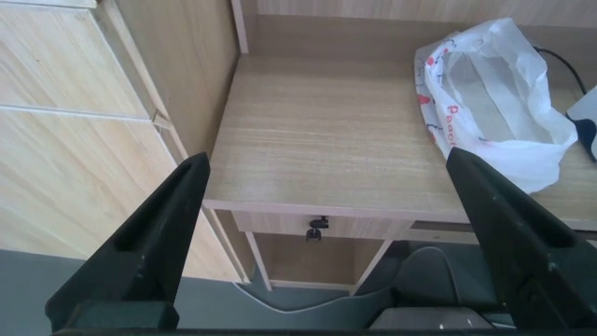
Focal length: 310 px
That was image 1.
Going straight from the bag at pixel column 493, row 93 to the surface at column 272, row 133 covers 41 centimeters.
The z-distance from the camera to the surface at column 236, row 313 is 102 centimeters.
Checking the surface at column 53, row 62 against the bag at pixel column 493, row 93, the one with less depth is the surface at column 53, row 62.
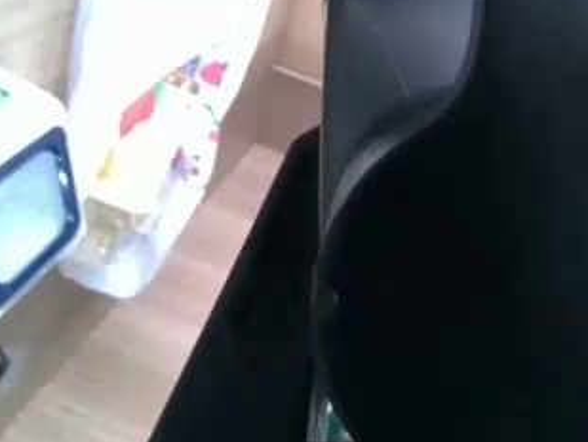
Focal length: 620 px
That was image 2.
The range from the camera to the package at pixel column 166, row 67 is 46 centimeters.
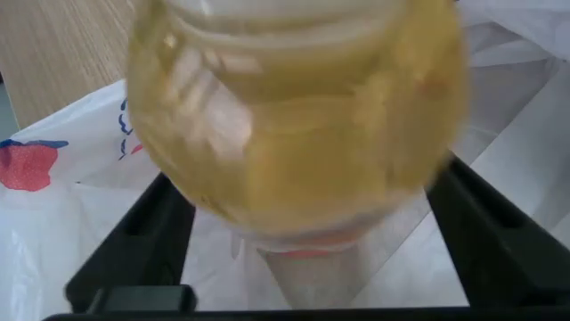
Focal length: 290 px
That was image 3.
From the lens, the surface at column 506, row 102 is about 19 centimeters away.
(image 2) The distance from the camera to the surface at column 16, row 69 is 42 centimeters.
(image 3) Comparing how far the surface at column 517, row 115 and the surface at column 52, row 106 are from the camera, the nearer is the surface at column 517, row 115.
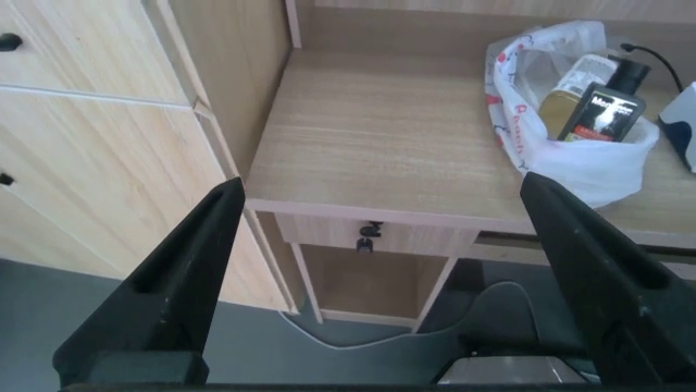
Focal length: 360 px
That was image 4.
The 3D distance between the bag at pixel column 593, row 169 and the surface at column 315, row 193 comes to 33 centimeters.
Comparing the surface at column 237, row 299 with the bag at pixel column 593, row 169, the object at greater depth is the surface at column 237, row 299.
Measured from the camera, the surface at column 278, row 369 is 102 centimeters away.
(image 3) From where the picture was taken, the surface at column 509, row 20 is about 18 centimeters away.
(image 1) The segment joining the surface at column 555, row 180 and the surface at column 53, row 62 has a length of 62 centimeters.
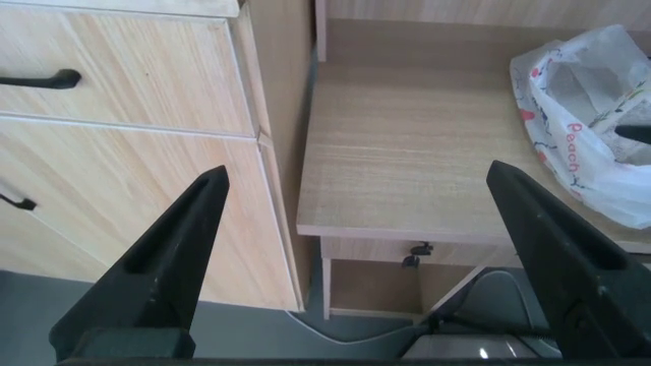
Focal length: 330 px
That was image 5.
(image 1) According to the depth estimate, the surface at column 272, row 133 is 50 centimeters from the camera.
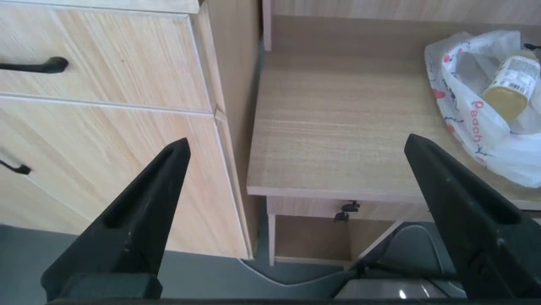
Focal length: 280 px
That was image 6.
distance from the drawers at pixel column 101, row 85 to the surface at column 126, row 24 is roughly 10 centimeters
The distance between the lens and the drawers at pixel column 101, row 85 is 33 centimeters.
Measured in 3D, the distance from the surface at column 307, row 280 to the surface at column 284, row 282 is 8 centimeters.
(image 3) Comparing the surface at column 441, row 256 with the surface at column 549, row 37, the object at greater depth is the surface at column 549, row 37.
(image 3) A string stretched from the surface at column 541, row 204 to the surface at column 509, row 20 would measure 11 centimeters.
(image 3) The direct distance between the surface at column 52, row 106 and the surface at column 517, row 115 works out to 34 centimeters.
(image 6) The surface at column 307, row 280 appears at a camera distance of 102 centimeters.
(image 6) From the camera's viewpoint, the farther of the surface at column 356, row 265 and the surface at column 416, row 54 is the surface at column 356, row 265.
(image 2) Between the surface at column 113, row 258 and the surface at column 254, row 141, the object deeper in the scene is the surface at column 254, row 141.
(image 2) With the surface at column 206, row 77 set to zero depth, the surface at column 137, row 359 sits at 10 centimeters.
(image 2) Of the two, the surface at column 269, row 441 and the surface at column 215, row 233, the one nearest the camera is the surface at column 269, row 441.
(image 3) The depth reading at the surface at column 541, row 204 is 16 centimeters.
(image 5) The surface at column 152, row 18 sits 25 centimeters from the camera.
